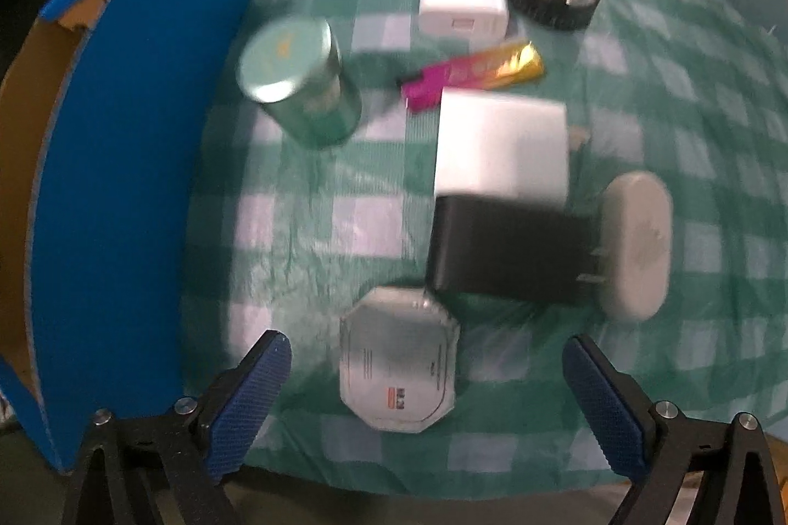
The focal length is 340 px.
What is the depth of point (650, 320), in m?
0.152
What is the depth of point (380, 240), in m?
0.161
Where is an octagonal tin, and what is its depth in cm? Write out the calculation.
Pixel: (398, 359)
Edge pixels: (338, 356), (456, 363)
Span in the image = sqrt((456 - 338)^2 + (363 - 356)^2) = 118 px
Physical span ≈ 5.1 cm
Distance from the camera = focal length * physical span / span in the image = 340 * 5.1 / 118 = 14.7 cm
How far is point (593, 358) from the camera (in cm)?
9.1
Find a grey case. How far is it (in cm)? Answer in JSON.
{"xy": [640, 244], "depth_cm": 13.0}
